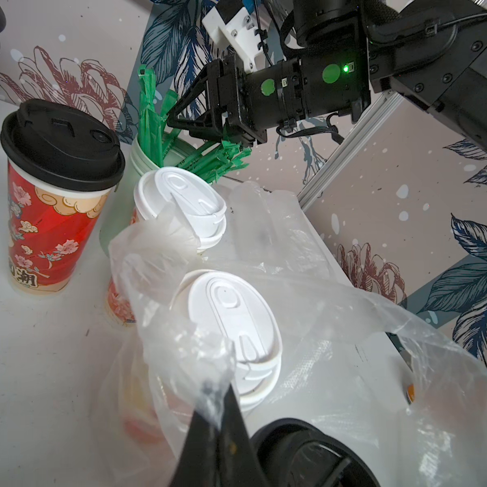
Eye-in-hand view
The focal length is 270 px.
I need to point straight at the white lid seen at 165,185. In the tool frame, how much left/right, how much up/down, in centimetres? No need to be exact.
The gripper should go 4 cm left and 2 cm up.
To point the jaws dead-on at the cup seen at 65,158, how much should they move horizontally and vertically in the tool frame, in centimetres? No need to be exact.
To center the cup seen at 65,158 on the tool axis, the gripper moves 10 cm left and 5 cm up.
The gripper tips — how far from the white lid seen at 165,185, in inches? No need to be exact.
approx 7 in
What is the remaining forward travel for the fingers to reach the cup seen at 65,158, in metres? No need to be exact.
0.13 m more.
